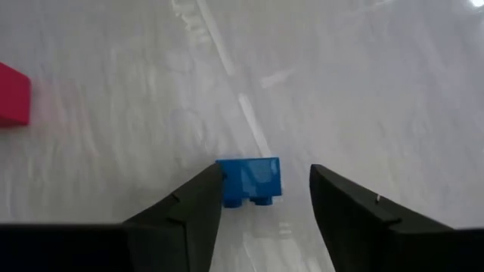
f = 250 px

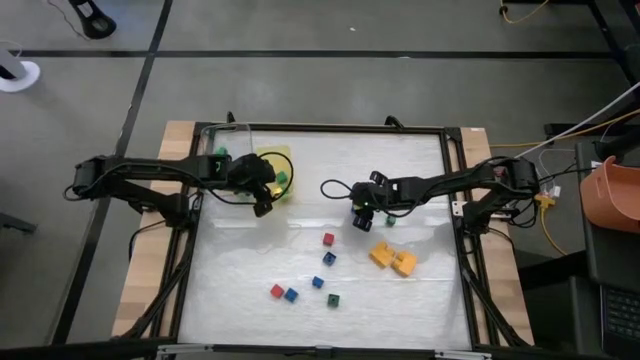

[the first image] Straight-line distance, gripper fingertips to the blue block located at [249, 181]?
about 0.5in

